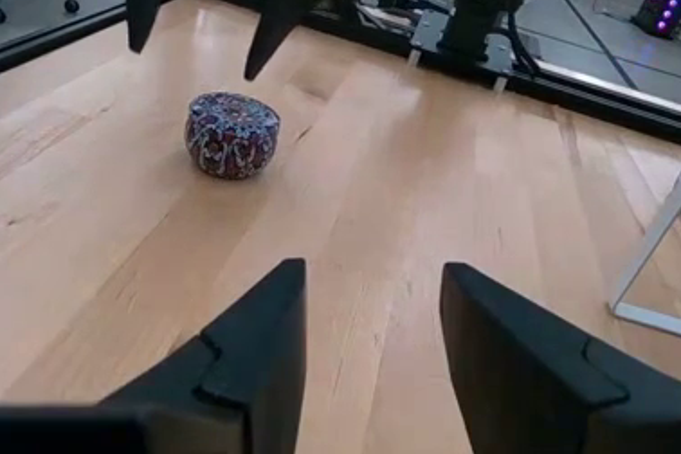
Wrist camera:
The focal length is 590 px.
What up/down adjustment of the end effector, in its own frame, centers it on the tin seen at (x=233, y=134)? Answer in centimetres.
4.2 centimetres down

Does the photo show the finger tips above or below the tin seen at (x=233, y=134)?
Below

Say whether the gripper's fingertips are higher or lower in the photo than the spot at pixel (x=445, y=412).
Higher

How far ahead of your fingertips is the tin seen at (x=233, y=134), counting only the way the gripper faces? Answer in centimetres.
26.3 centimetres

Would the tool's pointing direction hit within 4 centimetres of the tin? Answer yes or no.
No

